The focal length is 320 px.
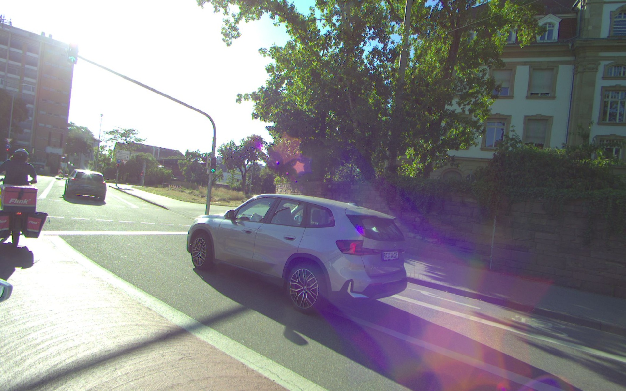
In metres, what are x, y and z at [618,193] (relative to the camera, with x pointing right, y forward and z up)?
(7.45, 7.88, 0.25)

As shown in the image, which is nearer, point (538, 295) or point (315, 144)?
point (538, 295)

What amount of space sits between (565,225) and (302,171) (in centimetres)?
1149

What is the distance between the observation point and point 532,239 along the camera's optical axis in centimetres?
894

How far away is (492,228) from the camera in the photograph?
31.4 ft

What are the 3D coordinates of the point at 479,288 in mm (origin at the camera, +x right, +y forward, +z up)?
(3798, 7412, -1874)

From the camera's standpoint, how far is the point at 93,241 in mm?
7629

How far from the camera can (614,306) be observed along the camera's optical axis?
23.1 ft

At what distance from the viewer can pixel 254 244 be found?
523 centimetres

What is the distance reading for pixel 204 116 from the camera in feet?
54.2

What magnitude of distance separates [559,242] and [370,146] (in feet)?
24.2

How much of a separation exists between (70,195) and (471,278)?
2061 centimetres

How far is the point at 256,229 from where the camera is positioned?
17.2ft

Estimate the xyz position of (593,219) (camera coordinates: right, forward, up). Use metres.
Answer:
(7.04, 8.12, -0.36)

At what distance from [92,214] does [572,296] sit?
15.9 m

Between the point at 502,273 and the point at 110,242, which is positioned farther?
the point at 502,273

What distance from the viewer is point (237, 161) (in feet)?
181

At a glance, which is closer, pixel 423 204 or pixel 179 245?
pixel 179 245

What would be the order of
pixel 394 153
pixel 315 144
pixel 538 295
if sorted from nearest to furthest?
pixel 538 295 → pixel 394 153 → pixel 315 144

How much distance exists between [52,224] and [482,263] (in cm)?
1263

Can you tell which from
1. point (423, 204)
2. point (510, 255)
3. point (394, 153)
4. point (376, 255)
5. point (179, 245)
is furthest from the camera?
point (394, 153)

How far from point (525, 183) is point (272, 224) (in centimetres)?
783

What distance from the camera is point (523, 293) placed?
7.39 meters
